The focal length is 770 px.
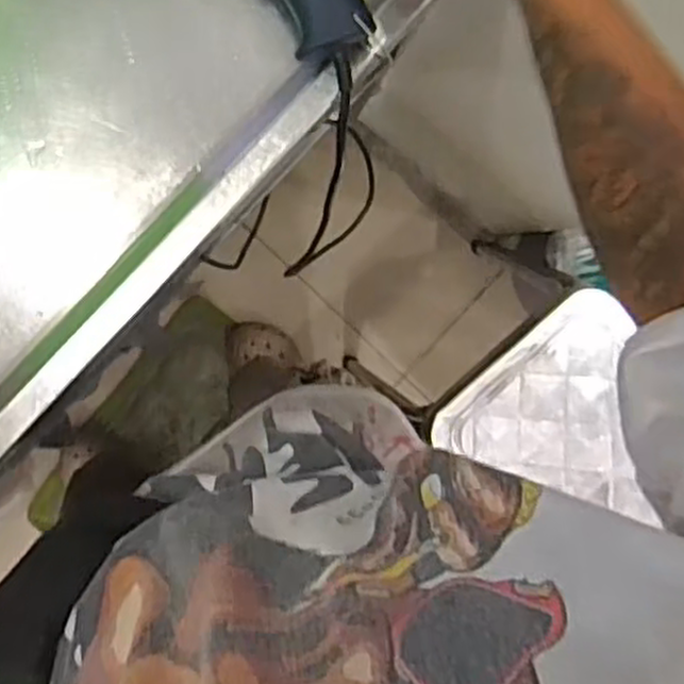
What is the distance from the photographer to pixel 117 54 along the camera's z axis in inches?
19.41

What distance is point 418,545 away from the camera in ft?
1.24

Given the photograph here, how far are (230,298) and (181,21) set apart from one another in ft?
2.97

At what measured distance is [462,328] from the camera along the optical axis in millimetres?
1476

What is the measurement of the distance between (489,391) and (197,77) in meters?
0.60

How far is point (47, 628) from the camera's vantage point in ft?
1.48

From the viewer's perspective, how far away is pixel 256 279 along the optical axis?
1383 mm

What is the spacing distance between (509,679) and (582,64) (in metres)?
0.26

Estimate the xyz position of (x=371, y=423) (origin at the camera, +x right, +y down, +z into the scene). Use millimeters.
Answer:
(15, 53, 625)

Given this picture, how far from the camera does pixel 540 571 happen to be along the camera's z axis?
321mm

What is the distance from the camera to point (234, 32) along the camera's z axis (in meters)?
0.50

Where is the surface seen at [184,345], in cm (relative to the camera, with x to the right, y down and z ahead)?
(-29.9, -0.3, 143.2)

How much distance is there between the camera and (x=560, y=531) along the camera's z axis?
13.00 inches

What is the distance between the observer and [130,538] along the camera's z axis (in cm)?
44.8

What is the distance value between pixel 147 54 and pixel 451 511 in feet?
1.11

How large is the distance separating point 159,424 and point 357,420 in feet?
2.86

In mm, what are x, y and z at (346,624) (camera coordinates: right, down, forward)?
(-4, 99, 326)
